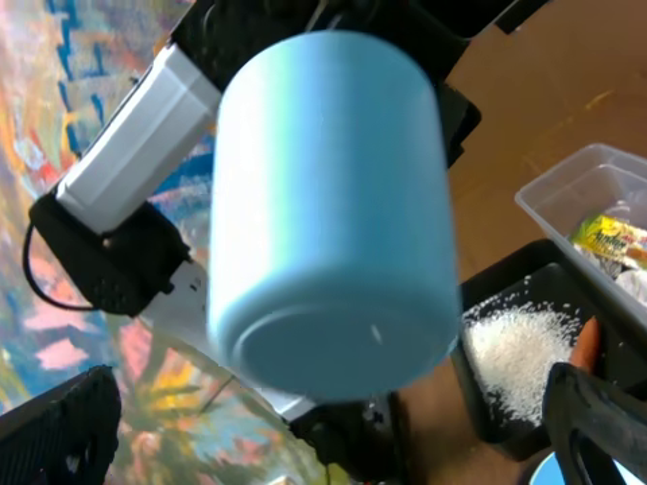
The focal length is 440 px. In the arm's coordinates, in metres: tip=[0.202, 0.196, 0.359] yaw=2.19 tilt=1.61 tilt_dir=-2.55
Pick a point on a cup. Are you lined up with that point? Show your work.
Cup: at (333, 216)
Where the gripper would land, going straight down: (321, 400)
Gap right in the image: about 0.026 m
Gap up in the image: about 0.009 m
Image right, in the arm's axes = (cos(yaw), sin(yaw)) = (cos(2.19), sin(2.19)) = (-0.580, 0.814)
Image up, in the arm's axes = (-sin(yaw), cos(yaw)) = (-0.814, -0.580)
Move = gap right * image right + gap up * image up = 0.026 * (-0.580, 0.814) + 0.009 * (-0.814, -0.580) = (-0.022, 0.016) m
Target = tip + move = (0.202, 0.196) + (-0.022, 0.016) = (0.180, 0.212) m
Distance to move = sqrt((-0.022)^2 + 0.016^2) = 0.027 m
Lined up (within 0.02 m)? 0.027 >= 0.02, so no
